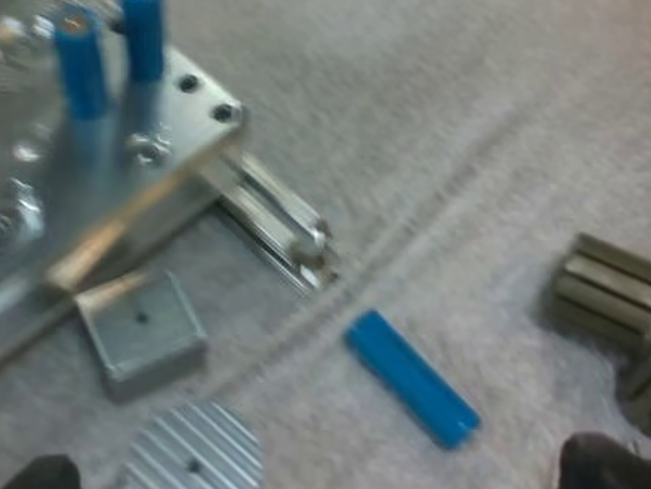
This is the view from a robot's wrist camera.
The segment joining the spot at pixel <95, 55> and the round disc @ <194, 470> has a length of 16.0 centimetres.
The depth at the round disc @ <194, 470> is 32.4 centimetres.
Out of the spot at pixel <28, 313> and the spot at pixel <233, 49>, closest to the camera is the spot at pixel <28, 313>.
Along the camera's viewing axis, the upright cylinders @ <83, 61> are 34.1 centimetres out.
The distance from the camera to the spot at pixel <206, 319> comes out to 38.7 centimetres.
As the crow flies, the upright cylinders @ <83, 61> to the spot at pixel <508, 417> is 22.1 centimetres.
